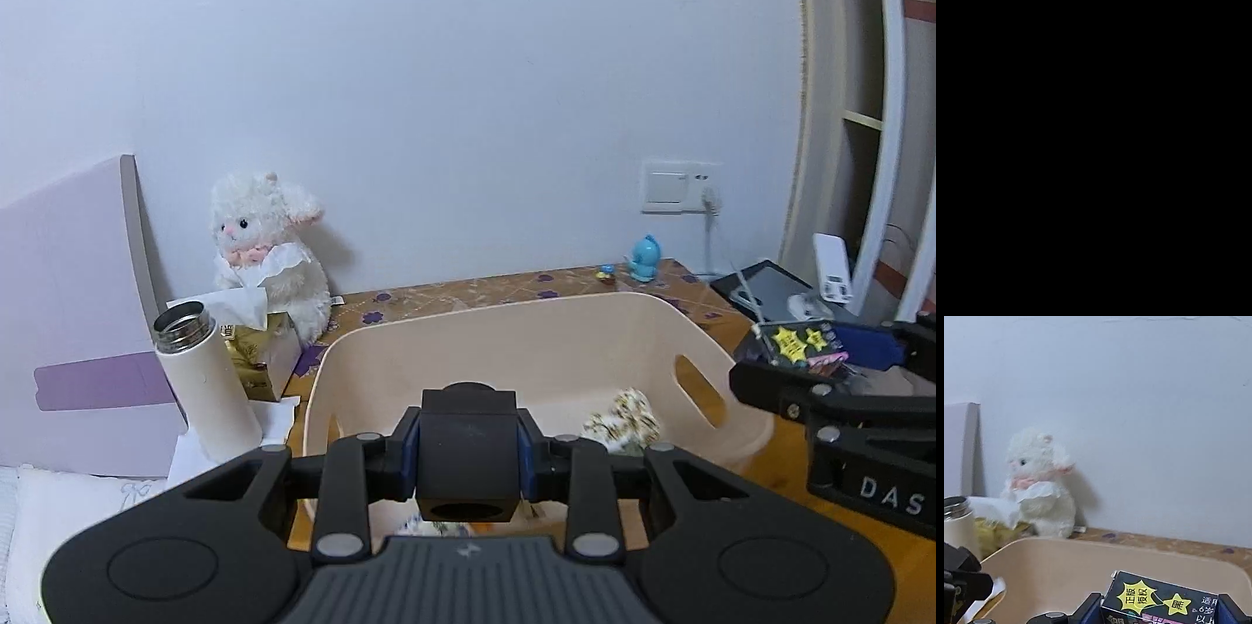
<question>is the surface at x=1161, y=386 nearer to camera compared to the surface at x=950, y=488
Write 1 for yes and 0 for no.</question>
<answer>1</answer>
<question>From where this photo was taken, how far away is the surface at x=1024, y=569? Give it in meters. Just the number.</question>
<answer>0.420</answer>
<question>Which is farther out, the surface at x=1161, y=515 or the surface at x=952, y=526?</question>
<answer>surface at x=1161, y=515</answer>
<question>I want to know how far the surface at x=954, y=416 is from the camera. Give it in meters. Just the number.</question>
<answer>0.763</answer>
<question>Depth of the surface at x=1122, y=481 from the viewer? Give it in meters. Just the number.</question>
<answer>0.690</answer>
